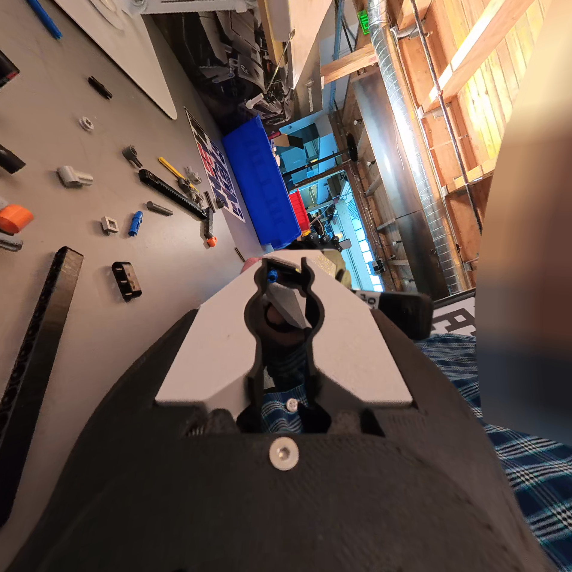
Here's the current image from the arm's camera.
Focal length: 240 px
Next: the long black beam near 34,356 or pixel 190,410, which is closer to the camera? pixel 190,410
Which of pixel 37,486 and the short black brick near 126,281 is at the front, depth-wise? pixel 37,486
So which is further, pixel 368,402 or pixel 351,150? pixel 351,150
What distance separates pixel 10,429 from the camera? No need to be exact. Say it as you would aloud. eight centimetres
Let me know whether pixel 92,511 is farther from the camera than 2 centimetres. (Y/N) Y
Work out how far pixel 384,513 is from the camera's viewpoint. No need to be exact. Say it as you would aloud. four centimetres
